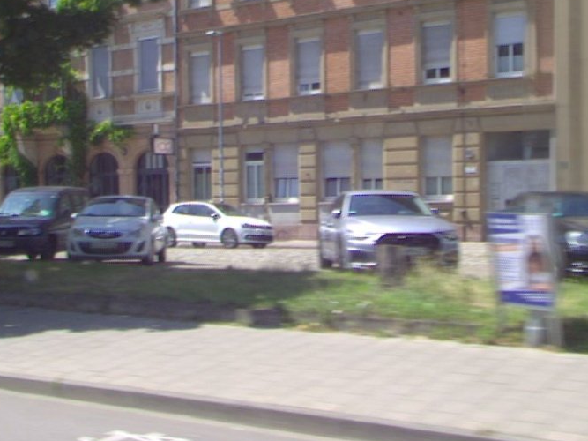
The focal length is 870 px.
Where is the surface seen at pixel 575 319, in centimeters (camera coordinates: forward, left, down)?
(847, -275, 93)

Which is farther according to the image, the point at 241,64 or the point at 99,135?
the point at 99,135

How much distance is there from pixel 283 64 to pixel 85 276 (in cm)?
1689

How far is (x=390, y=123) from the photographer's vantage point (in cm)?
2789

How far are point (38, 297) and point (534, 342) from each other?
720 centimetres

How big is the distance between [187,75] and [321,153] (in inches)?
252

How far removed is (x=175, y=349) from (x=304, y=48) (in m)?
22.1

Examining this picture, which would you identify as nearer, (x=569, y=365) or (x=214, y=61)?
(x=569, y=365)

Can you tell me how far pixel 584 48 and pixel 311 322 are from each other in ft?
59.0

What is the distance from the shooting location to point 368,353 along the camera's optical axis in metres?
8.34

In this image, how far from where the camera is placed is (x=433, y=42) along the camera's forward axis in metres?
27.3

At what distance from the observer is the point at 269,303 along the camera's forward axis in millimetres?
10309

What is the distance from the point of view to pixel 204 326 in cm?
1013

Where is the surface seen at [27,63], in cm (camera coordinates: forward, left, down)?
(1547, 475, -269)

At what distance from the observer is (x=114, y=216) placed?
18255 millimetres

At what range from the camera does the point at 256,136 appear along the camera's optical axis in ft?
101

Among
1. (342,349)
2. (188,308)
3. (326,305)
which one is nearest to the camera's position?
(342,349)

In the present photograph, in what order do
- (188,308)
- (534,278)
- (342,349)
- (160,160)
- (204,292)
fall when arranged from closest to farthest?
(534,278) → (342,349) → (188,308) → (204,292) → (160,160)

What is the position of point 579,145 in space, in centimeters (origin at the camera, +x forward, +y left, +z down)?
(2473, -818, -208)

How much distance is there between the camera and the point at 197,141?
1262 inches

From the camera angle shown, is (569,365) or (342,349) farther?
(342,349)

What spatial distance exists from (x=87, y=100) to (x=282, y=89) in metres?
9.30

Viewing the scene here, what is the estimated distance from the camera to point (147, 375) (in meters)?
7.82
